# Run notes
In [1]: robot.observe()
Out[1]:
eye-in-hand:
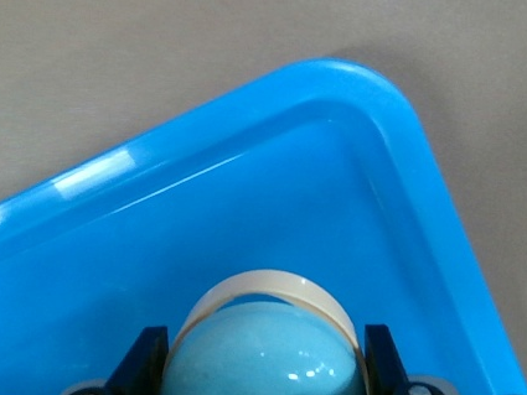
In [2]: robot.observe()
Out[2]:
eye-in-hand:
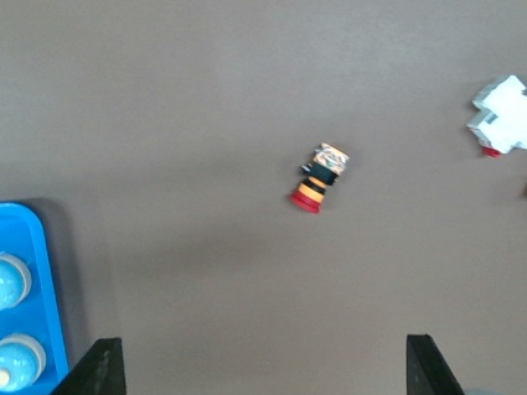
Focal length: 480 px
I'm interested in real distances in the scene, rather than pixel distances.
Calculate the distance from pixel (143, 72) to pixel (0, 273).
276 millimetres
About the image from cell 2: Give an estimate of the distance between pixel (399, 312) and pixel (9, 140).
505 millimetres
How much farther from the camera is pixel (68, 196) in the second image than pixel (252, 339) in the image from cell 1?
456 millimetres
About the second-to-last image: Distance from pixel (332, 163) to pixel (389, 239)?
41 millimetres
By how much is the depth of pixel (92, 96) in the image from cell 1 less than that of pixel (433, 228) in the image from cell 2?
356 millimetres
